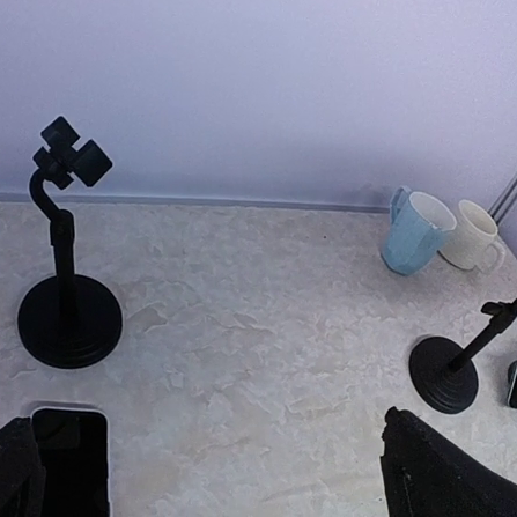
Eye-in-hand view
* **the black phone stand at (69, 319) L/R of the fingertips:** left
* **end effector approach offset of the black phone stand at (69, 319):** 0.26 metres
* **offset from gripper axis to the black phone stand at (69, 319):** left by 0.14 metres; down by 0.16 metres
